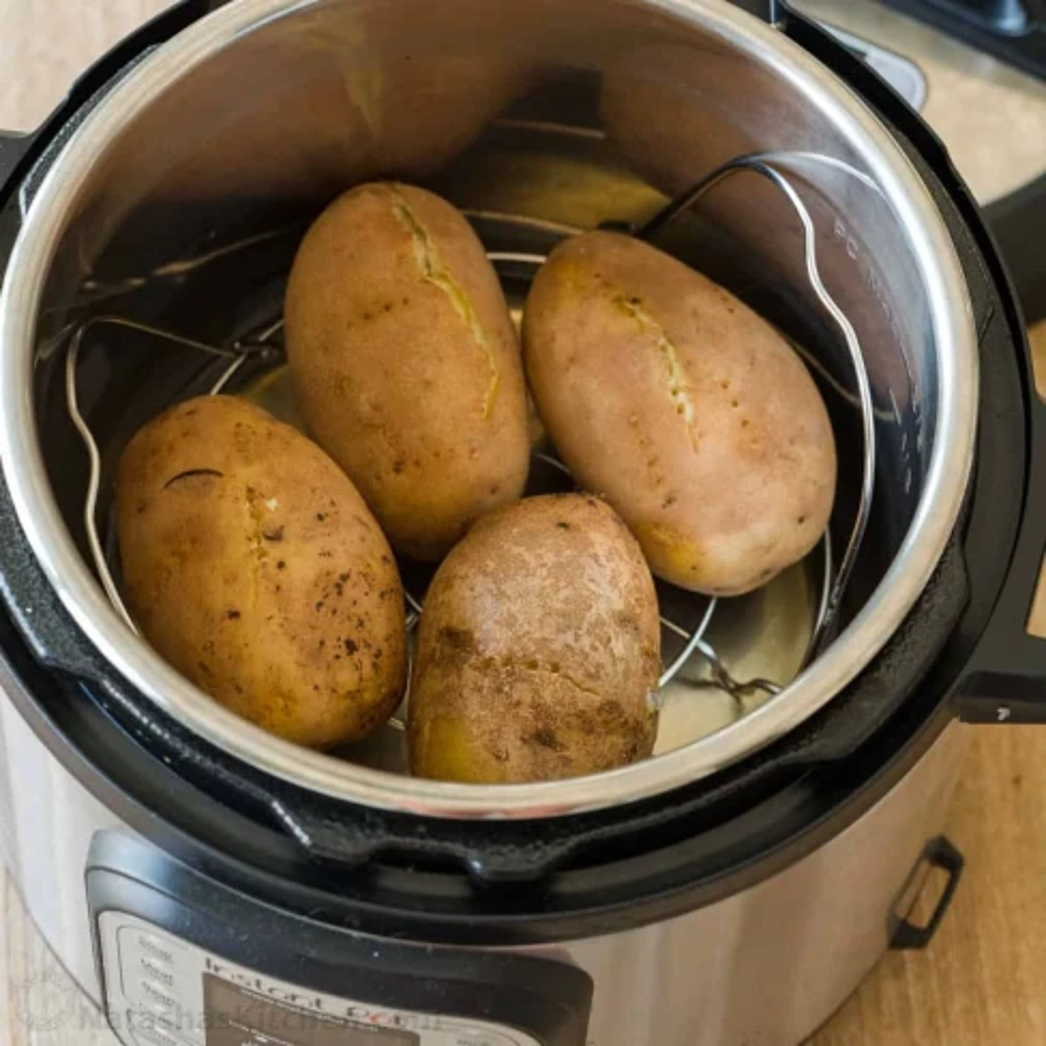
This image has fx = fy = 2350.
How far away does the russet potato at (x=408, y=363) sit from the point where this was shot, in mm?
571 mm
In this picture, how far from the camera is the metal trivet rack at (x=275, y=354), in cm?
65.2 cm
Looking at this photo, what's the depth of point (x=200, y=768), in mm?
484 mm
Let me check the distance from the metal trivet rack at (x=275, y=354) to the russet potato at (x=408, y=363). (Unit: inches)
3.6 in
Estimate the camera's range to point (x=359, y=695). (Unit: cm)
54.1 cm
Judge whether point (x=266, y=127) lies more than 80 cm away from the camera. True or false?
False
